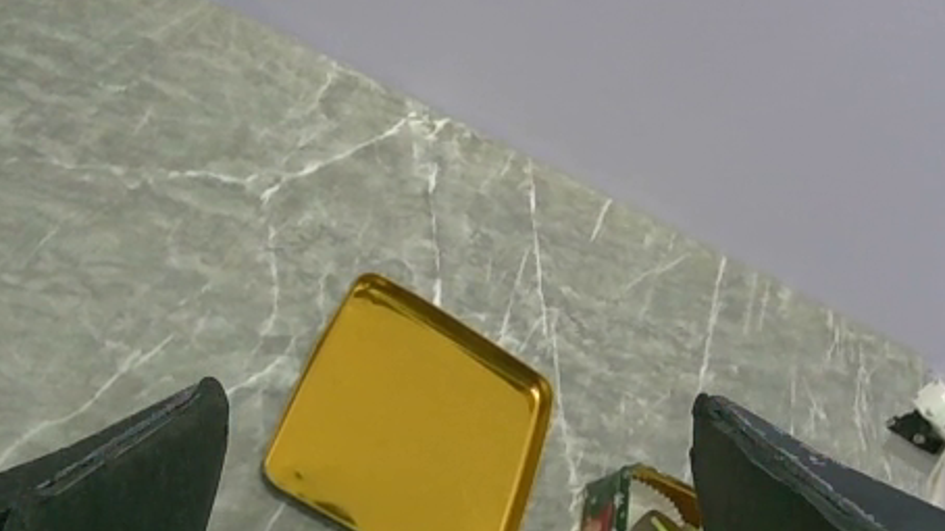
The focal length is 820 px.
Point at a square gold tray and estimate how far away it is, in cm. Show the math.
Pixel: (415, 421)
Opposite edges: (305, 369), (527, 492)
Apparent span = √((527 − 305)² + (492 − 369)²) = 254 px
True span ≈ 17.8 cm
Depth = focal length × true span / apparent span = 820 × 17.8 / 254 = 57.5 cm
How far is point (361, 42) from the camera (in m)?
0.665
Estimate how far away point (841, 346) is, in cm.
88.7
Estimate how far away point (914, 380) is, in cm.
94.0
